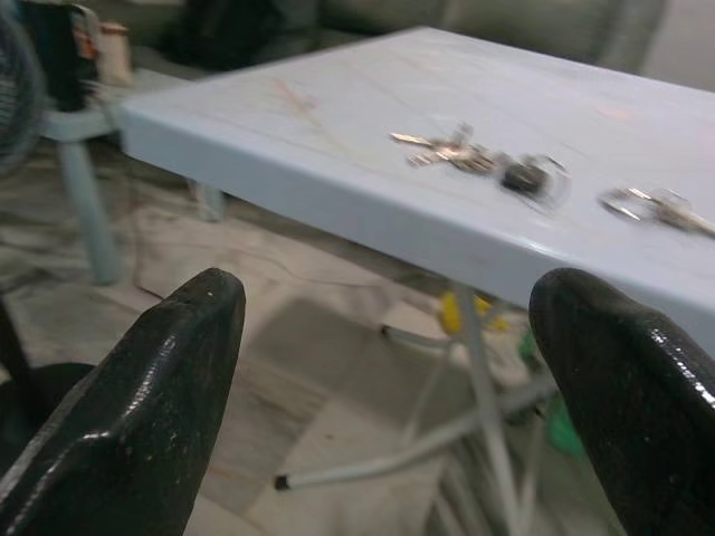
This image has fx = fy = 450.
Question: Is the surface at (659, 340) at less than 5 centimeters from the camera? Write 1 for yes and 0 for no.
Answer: 0

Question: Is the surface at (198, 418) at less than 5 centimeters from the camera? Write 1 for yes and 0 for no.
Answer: 0

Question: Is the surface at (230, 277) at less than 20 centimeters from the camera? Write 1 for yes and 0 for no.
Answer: 1

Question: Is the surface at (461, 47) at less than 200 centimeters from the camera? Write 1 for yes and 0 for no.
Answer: 1

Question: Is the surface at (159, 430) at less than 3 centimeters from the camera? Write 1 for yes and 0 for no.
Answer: 0

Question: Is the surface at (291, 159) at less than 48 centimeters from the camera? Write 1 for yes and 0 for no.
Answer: 1

